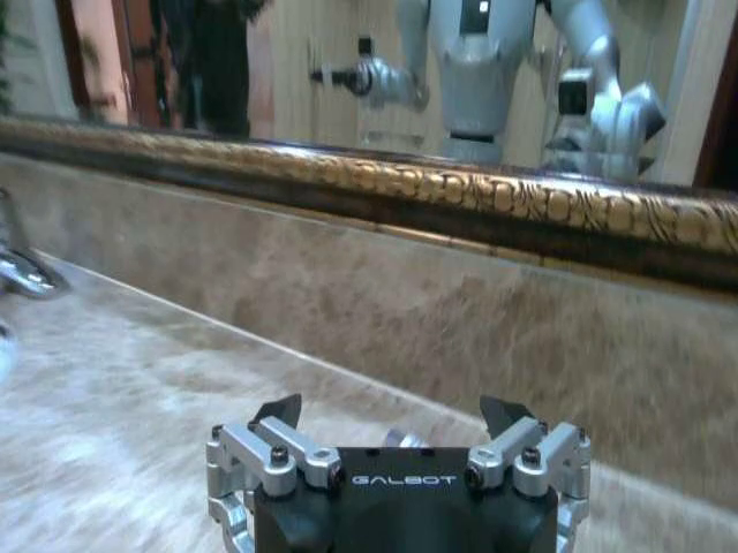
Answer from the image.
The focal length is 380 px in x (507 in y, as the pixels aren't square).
I want the depth gap: how far behind the point at [430, 39] is the point at [238, 112]? A rough figure will do.
That's about 42cm.
From the viewpoint of this shot, is the point at [612, 487] under 60cm away?
yes
how much further back is the point at [30, 355] compared to the point at [486, 477]
A rough figure will do.
The point at [30, 355] is 31cm farther back.
Could you estimate how far the point at [437, 203] is from the camera? A rough figure will do.
It's 31cm away.
How far does the point at [231, 239] lie from the point of view of this shot? A rough figure will do.
Its depth is about 45cm.
